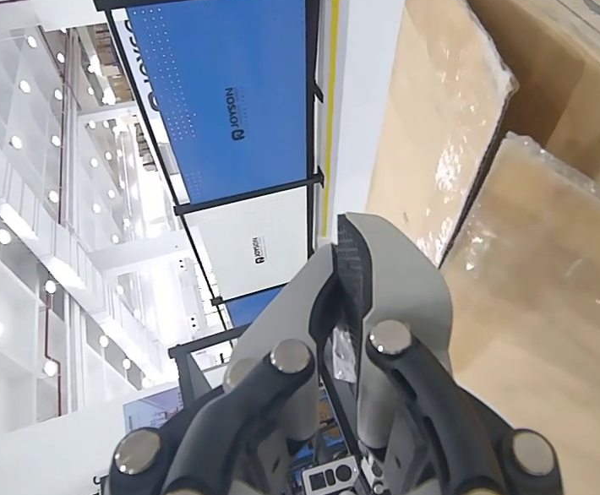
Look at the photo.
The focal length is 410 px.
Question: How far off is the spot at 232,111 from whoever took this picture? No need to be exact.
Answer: 248 cm

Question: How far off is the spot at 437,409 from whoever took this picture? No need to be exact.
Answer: 8 cm

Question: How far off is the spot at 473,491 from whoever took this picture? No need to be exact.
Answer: 6 cm

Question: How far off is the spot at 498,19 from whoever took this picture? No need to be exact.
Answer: 14 cm

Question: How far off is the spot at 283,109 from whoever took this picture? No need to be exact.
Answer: 256 cm

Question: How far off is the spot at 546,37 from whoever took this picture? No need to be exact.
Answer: 12 cm

